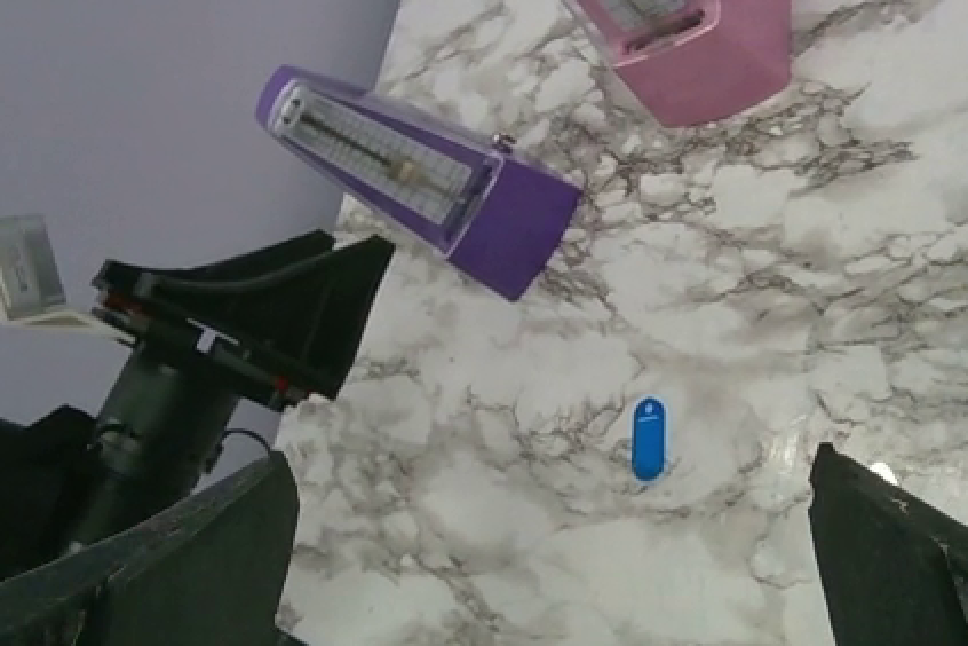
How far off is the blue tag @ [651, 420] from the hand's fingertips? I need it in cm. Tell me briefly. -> Distance from the claw tips to the blue tag @ [651, 420] is estimated at 38.6 cm.
